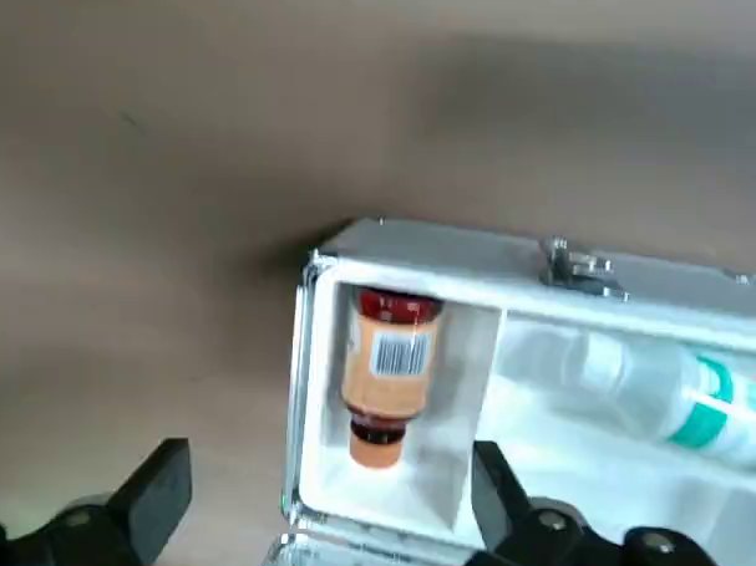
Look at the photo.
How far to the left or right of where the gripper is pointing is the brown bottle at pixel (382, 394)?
Right: 1.8cm
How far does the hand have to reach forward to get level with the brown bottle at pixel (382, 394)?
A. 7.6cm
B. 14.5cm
A.
